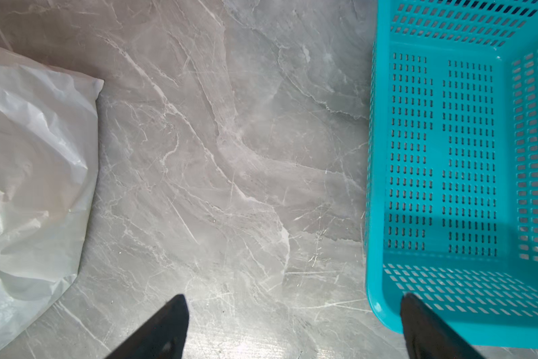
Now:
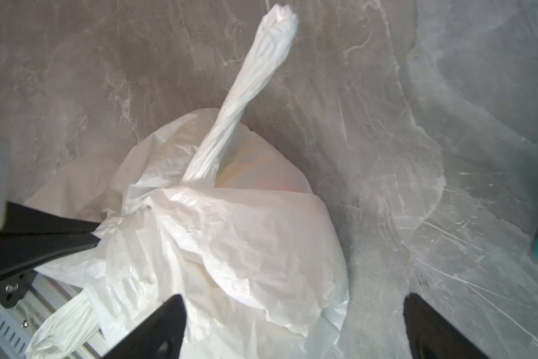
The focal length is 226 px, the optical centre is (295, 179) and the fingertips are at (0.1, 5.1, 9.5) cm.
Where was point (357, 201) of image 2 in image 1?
[225, 287]
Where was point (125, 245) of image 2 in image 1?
out of view
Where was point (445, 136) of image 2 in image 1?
[272, 195]
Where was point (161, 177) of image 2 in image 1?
out of view
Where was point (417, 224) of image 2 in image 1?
[281, 278]
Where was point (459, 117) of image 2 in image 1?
[276, 175]
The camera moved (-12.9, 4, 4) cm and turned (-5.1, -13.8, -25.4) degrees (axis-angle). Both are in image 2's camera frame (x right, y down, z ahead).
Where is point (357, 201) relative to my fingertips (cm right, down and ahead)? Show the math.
Same point in image 1: (225, 287)
Lens distortion: small
Without the rotation = (225, 287) rotated by (5.1, 13.8, 25.4) degrees = (250, 233)
Parallax in x = 250 - 357 = -107 px
Pixels from centre = 250 - 295 = -45 px
Depth = (focal length * move right - pixels from centre * move ahead) / parallax = (226 * (-12.9) - (-45) * 4) / (-107) = (-2915.4 - (-180)) / (-107) = -2735.4 / (-107) = 25.6 cm
Right of the camera = (x - centre x) * depth / focal length = (357 - 295) * 25.6 / 226 = 7.0 cm
Down from the camera = (y - centre y) * depth / focal length = (201 - 179) * 25.6 / 226 = 2.5 cm
From the fingertips = (right, down, depth) - fingertips = (7.0, 2.5, 25.6) - (0.1, 5.1, 9.5) = (6.9, -2.6, 16.1) cm
If I closed now, would that point be between the fingertips? no
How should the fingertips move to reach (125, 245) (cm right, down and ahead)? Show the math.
Same point in image 1: out of view, so can't triangulate
Depth ~ 15.2 cm
Right of the camera ~ -11.4 cm
Down from the camera ~ 4.2 cm
From the fingertips = (right, down, depth) - fingertips = (-11.4, 4.2, 15.2) - (0.1, 5.1, 9.5) = (-11.5, -0.9, 5.7) cm
If I closed now, would that point be between the fingertips? no
